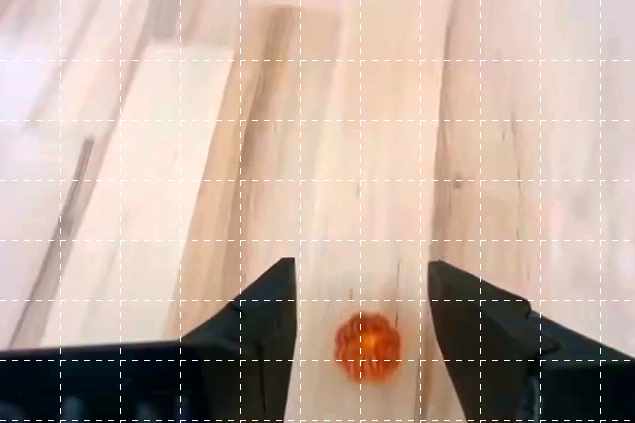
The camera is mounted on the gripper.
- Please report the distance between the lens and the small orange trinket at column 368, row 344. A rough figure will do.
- 0.13 meters.
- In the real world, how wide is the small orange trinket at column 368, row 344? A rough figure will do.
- 0.02 meters.
